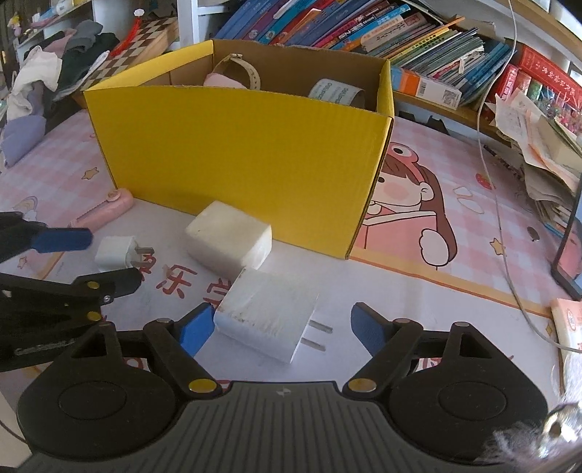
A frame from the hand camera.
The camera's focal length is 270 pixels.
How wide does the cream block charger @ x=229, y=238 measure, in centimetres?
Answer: Something like 5.8 centimetres.
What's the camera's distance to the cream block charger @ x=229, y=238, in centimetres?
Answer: About 17.7 centimetres from the camera.
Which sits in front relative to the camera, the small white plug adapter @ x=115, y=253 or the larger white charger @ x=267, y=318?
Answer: It's the larger white charger.
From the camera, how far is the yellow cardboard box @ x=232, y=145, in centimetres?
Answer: About 15.6 centimetres from the camera.
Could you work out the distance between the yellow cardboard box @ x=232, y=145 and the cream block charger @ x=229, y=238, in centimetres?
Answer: It's about 6.0 centimetres.
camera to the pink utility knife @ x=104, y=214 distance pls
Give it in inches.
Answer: It's roughly 8.2 inches from the lens.
